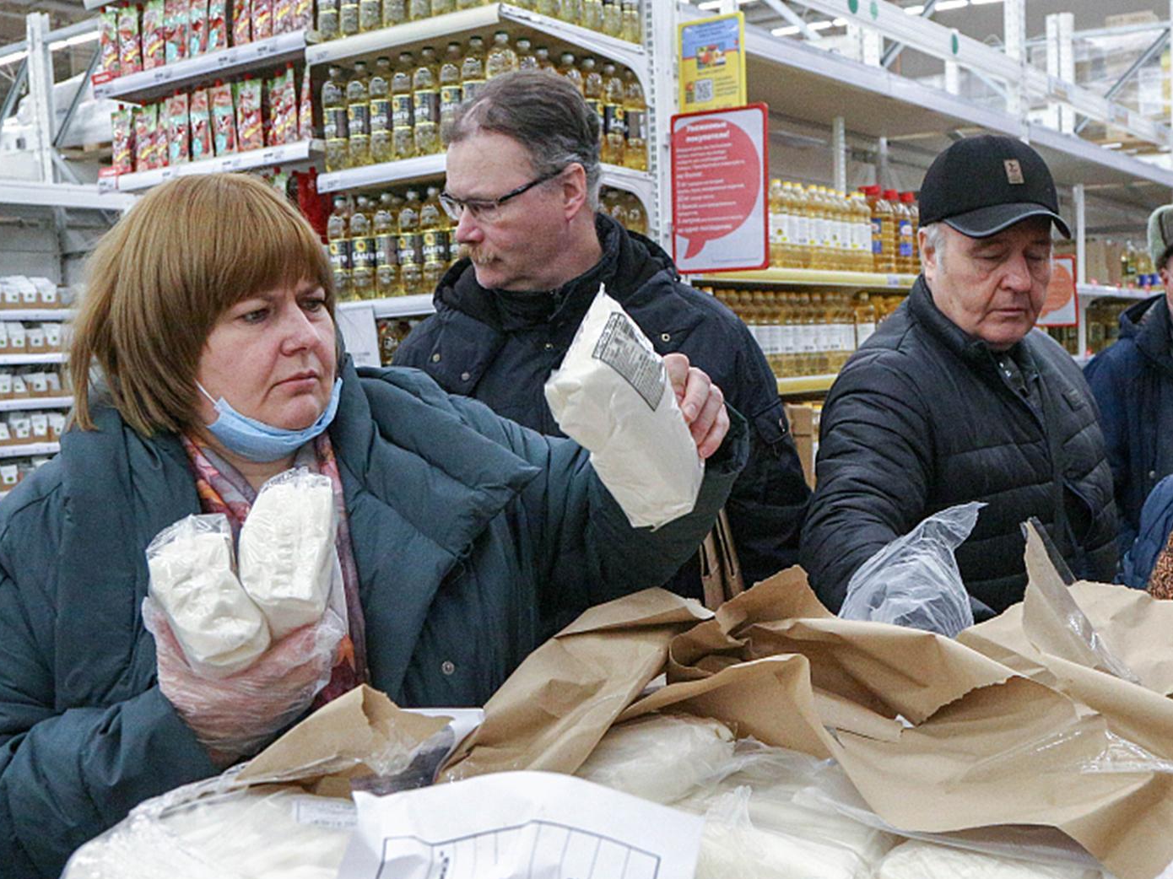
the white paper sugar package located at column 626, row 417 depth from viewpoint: 1.532 m
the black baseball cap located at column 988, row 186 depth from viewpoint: 2.610 m
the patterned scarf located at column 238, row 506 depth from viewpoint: 1.839 m
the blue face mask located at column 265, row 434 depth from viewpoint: 1.854 m
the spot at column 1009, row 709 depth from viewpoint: 1.500 m
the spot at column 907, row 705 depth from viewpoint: 1.541 m
